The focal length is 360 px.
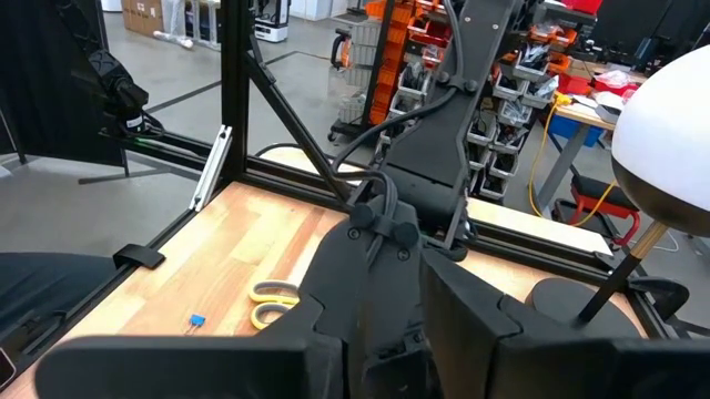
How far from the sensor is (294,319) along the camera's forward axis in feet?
0.207

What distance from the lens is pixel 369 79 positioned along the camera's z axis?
242.9 cm

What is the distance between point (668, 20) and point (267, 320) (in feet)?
14.226

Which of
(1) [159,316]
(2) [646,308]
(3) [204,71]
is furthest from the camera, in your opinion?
(3) [204,71]

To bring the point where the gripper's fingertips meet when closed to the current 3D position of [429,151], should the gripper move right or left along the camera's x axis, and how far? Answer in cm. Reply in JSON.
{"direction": "right", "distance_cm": 4.3}

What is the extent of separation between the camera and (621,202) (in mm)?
2065

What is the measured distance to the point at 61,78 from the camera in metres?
1.700

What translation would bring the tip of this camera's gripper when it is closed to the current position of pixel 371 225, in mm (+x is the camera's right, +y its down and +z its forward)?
(-3, -6, 75)

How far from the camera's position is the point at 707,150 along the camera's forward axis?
31.1cm

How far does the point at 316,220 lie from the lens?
60.6 centimetres

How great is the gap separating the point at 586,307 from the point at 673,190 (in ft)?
0.732

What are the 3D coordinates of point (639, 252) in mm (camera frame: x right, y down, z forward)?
(343, 62, 426)

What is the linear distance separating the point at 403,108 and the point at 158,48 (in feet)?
10.790

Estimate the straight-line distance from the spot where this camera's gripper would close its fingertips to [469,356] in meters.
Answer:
0.044

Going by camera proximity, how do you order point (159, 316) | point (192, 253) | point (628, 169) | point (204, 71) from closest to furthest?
point (628, 169) → point (159, 316) → point (192, 253) → point (204, 71)

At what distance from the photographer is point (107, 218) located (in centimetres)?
164.8

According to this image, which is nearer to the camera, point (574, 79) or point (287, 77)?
point (574, 79)

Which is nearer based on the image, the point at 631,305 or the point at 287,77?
the point at 631,305

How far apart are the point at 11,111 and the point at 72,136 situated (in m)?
0.281

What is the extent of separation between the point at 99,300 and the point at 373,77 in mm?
2247

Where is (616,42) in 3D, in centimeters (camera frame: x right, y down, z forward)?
(247.5, -151.4, 335.4)

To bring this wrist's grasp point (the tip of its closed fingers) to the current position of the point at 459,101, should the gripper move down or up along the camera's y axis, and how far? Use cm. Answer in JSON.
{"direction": "up", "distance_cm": 9.5}

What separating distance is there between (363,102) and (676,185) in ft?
8.063

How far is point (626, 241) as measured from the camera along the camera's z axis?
2.192 meters

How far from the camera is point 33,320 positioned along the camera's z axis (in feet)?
1.216

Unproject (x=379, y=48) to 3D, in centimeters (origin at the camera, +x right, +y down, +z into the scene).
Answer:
(14.9, -98.8, 229.0)

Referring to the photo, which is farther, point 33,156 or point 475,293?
point 33,156
